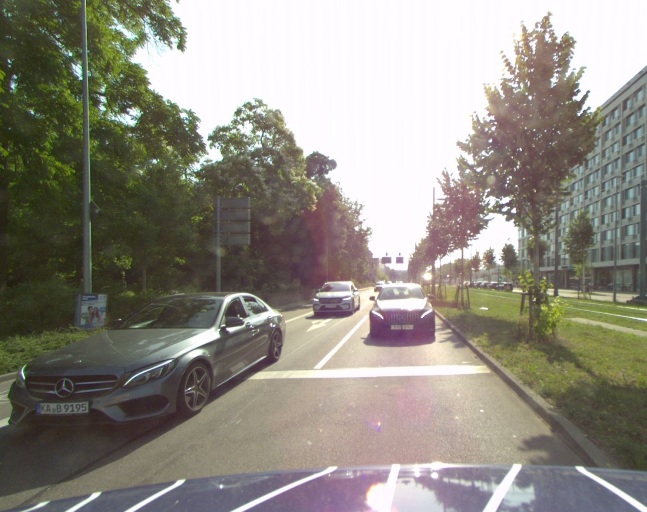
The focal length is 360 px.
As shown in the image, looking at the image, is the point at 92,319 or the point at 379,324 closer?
the point at 379,324

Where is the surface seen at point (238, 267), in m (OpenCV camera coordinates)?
(-4.63, 0.72, 22.32)

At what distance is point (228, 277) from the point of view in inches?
862

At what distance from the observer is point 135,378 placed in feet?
13.6

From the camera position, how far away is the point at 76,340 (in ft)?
29.9

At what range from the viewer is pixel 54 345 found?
8735 mm

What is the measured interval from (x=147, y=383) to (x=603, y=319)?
51.2 ft

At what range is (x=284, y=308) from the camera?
22559 mm

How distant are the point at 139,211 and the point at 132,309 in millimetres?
4390

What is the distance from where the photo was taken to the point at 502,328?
1050 centimetres

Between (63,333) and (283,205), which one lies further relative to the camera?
(283,205)

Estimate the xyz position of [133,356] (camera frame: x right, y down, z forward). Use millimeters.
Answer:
(-2161, 1204, 4688)

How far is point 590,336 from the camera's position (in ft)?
27.1

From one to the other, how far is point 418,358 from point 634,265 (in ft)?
201

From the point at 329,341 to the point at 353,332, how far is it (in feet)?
5.25

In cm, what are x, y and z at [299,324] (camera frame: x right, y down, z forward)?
(-84, 276, 1469)

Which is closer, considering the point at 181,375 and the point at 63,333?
the point at 181,375

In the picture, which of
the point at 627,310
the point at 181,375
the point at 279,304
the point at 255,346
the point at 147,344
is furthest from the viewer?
the point at 279,304

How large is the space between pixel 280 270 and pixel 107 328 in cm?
1743

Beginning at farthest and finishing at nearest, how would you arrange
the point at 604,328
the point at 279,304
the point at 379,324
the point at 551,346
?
the point at 279,304 → the point at 604,328 → the point at 379,324 → the point at 551,346

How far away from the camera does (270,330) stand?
23.6ft

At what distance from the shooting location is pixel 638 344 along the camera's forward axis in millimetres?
7175

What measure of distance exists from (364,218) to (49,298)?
50348 millimetres
